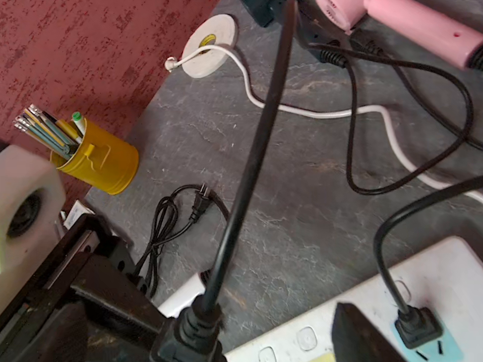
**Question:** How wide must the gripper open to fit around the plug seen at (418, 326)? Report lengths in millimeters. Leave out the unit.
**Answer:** 28

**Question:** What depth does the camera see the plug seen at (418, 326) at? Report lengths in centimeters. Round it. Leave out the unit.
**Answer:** 24

